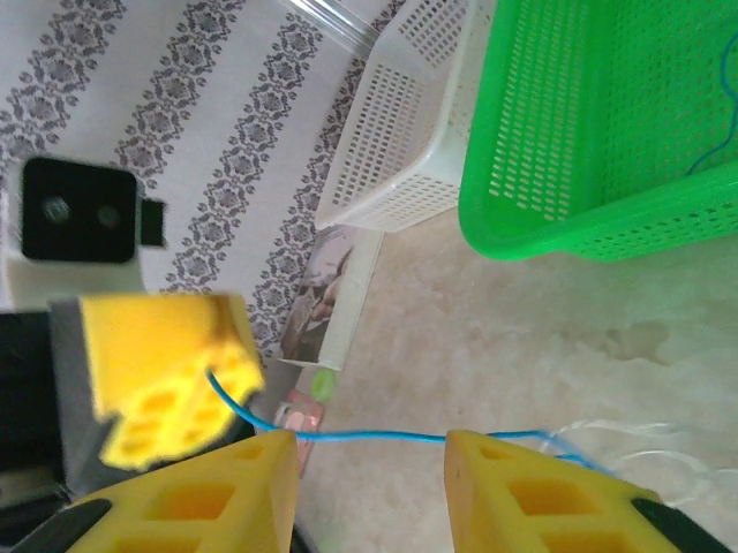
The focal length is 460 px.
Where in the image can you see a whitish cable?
[653, 452]

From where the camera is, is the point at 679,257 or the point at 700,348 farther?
the point at 679,257

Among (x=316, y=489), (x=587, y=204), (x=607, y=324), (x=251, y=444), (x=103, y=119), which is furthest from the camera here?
(x=103, y=119)

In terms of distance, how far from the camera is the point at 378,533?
16.07 inches

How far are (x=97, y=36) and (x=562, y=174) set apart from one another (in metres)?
0.662

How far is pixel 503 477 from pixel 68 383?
12.6 cm

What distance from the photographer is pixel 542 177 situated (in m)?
0.344

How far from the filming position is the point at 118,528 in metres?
0.058

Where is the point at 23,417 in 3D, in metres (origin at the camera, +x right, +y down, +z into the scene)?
(-0.112, 0.044, 0.145)

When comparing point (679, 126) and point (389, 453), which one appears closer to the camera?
point (679, 126)

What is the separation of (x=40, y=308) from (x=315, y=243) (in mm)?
620

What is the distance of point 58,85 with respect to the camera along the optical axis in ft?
2.025

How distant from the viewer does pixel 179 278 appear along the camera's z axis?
0.695 metres

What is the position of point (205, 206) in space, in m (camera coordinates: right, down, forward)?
(-0.256, -0.117, 0.710)

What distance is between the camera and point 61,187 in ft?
0.561

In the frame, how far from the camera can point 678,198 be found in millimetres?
186

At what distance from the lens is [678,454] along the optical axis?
0.768 feet

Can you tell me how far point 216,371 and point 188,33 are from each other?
73.2 centimetres
